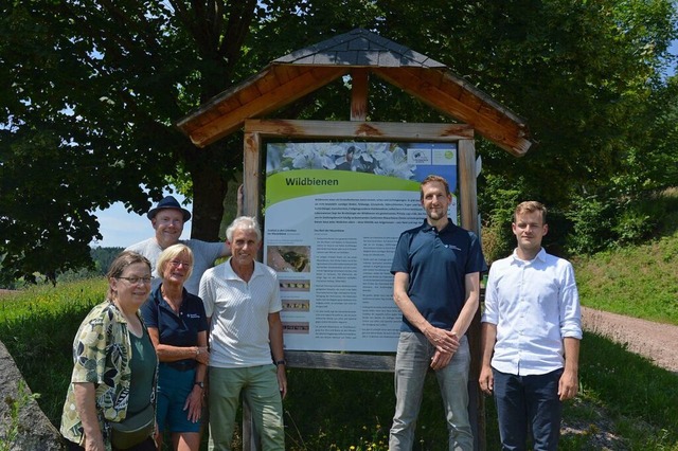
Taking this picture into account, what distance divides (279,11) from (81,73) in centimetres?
288

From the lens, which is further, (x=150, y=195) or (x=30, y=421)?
(x=150, y=195)

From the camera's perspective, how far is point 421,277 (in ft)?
15.8

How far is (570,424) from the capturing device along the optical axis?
743 cm

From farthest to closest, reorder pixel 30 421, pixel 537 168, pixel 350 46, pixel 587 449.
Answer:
pixel 537 168, pixel 587 449, pixel 350 46, pixel 30 421

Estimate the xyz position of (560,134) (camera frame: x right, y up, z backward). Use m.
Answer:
(3.04, 1.24, -9.41)

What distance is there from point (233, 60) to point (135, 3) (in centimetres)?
155

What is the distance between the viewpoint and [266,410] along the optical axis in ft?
15.7

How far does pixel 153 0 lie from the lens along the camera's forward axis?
10398 mm

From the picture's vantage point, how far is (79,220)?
9227 mm

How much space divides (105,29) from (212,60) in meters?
1.66

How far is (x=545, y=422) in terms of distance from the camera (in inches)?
175

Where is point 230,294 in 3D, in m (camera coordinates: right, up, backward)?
(-0.76, -0.48, -4.78)

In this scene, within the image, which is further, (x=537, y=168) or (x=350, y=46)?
(x=537, y=168)

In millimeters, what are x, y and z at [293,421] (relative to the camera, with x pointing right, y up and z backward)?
(-421, -1836, -6418)

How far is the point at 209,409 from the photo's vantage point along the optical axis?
482cm

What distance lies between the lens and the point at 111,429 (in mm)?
3695

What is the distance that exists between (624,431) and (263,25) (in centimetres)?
693

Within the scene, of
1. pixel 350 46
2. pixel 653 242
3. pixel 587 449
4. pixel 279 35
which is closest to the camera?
pixel 350 46

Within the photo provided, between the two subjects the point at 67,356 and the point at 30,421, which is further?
the point at 67,356

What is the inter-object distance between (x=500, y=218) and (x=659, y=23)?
10357mm

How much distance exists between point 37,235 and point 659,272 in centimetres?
1990

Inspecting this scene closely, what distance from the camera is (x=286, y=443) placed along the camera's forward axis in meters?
6.25
